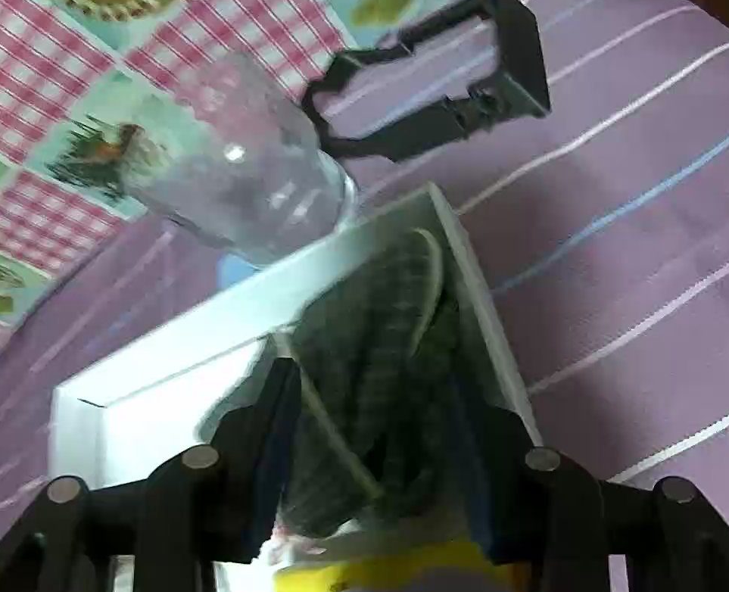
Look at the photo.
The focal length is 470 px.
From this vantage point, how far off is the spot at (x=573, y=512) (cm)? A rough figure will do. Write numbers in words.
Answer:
seven centimetres
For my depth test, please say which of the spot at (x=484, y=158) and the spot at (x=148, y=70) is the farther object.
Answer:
the spot at (x=148, y=70)
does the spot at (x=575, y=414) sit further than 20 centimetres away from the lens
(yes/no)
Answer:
no
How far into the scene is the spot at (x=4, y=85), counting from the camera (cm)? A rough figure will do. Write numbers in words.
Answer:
twenty-one centimetres
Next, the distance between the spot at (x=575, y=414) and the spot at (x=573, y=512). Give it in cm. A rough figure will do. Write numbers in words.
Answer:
eight centimetres
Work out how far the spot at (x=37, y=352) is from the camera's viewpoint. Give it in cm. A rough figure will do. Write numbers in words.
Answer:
thirty-nine centimetres
